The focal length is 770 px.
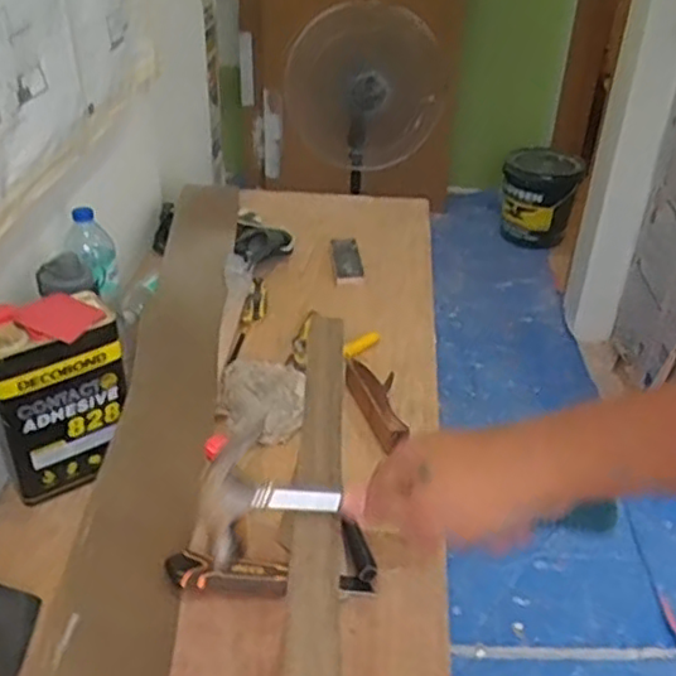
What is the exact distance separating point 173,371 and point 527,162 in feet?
6.419

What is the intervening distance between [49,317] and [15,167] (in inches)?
7.73

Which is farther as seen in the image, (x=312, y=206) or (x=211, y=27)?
(x=211, y=27)

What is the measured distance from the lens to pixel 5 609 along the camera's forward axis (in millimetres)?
834

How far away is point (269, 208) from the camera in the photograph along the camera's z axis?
1654 millimetres

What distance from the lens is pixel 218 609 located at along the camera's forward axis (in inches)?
34.09

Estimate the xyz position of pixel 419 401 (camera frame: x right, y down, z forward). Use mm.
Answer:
(126, 98, 1186)

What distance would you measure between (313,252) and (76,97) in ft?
1.900

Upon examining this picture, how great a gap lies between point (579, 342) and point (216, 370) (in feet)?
4.414

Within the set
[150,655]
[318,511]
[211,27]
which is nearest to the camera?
[318,511]

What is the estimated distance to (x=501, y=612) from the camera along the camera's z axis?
154.6cm

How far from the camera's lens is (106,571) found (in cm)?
83.3

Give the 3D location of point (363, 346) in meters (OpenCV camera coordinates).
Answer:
(0.044, 0.014, 1.302)

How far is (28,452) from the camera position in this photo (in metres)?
0.966

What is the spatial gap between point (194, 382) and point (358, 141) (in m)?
1.301

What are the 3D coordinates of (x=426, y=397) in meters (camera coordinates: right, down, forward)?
(0.137, 0.093, 1.188)

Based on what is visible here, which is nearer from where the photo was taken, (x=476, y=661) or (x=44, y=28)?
(x=44, y=28)

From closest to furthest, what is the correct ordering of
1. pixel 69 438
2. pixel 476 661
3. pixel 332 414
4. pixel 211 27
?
1. pixel 332 414
2. pixel 69 438
3. pixel 476 661
4. pixel 211 27

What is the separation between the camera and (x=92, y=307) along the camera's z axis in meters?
0.974

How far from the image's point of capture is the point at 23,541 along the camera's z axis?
3.147 ft

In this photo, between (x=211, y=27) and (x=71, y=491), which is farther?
(x=211, y=27)

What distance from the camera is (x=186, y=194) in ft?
5.117

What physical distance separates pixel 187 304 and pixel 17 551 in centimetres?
50.6
